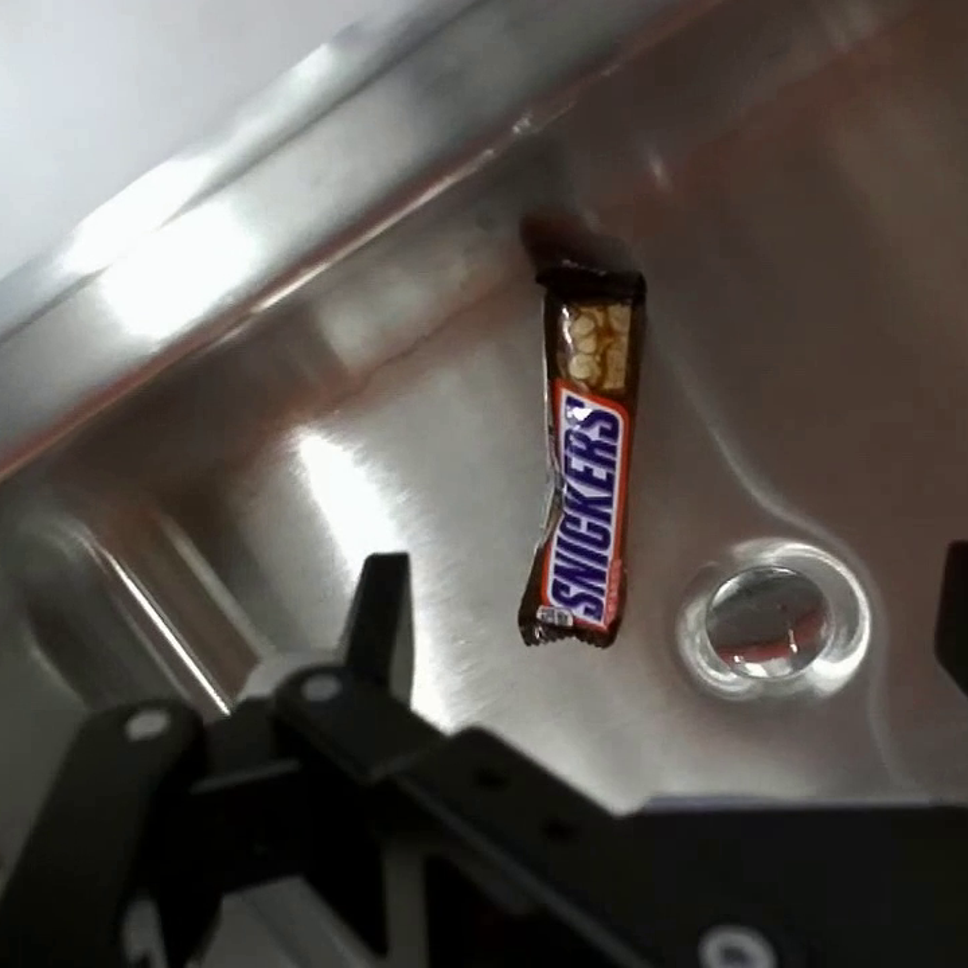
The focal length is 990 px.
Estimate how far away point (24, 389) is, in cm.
21.7
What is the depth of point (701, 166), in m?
0.308
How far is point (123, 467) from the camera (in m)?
0.327
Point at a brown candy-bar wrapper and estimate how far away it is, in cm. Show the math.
Location: (593, 300)
Edges: (572, 637), (593, 269)
Size in the image = √((593 - 572)² + (637 - 269)²) = 369 px
Actual size ≈ 12.5 cm
Distance = focal length · actual size / size in the image = 990 · 12.5 / 369 = 33.5 cm
